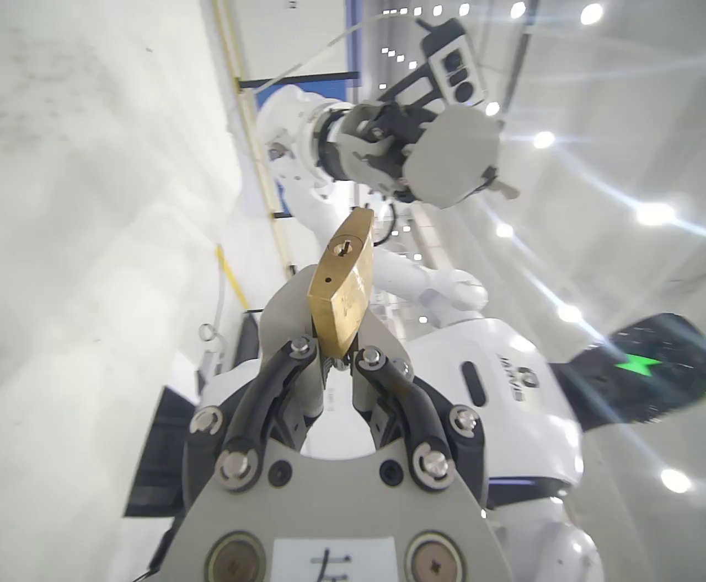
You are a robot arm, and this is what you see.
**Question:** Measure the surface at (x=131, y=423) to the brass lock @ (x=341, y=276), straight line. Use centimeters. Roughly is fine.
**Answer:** 30

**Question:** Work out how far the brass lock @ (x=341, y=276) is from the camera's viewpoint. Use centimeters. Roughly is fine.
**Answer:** 9

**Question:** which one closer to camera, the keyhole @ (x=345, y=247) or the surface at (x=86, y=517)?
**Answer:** keyhole @ (x=345, y=247)

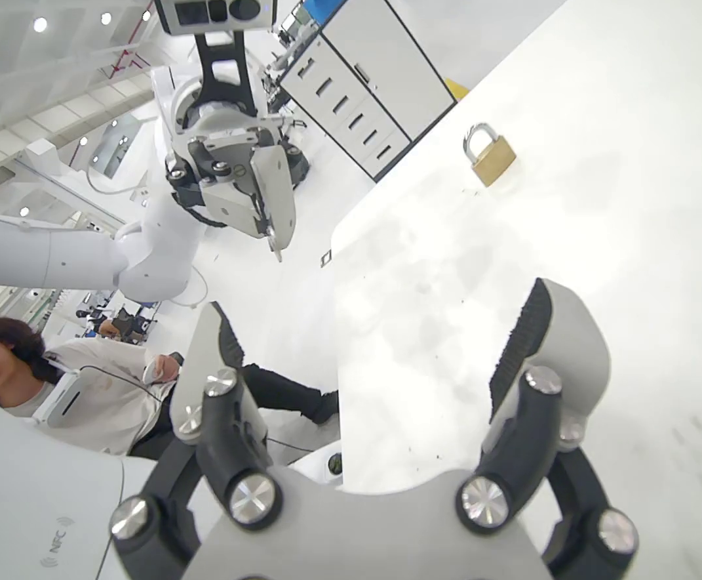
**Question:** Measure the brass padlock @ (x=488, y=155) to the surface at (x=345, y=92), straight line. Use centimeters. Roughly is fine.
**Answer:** 192

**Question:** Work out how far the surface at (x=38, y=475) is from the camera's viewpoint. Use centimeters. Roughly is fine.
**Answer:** 26

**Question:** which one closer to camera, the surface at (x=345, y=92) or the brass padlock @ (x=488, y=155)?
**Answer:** brass padlock @ (x=488, y=155)

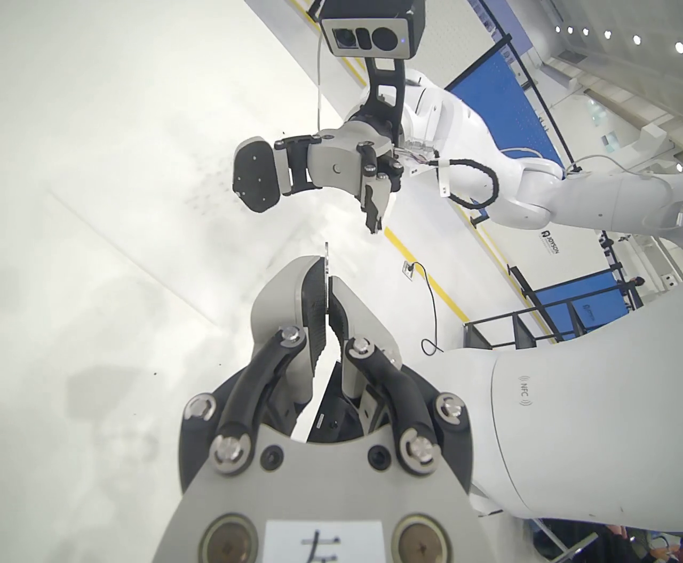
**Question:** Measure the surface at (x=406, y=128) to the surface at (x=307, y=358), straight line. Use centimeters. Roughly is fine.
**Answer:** 28

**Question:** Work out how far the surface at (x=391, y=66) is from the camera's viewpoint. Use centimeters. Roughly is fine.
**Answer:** 22

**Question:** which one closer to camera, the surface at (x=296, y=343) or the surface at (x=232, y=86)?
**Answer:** surface at (x=296, y=343)

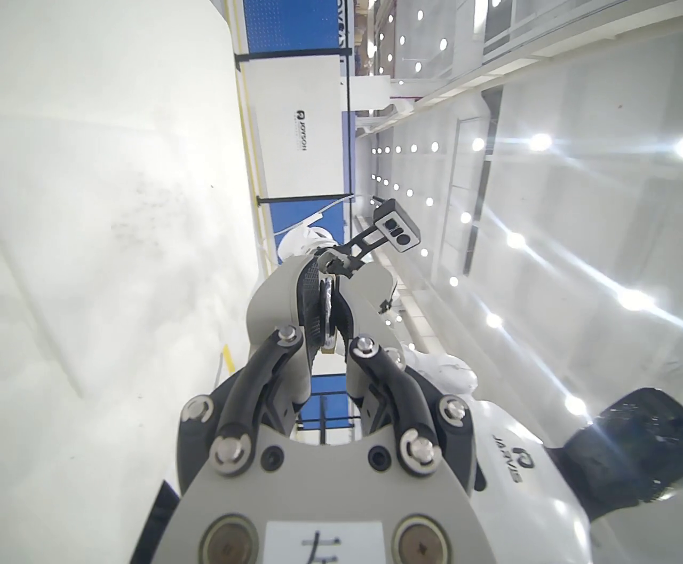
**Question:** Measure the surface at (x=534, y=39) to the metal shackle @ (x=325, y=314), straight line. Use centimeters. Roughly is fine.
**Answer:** 555

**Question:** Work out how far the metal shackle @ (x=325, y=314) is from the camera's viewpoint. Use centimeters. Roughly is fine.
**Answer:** 12

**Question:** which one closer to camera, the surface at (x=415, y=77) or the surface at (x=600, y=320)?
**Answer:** surface at (x=600, y=320)

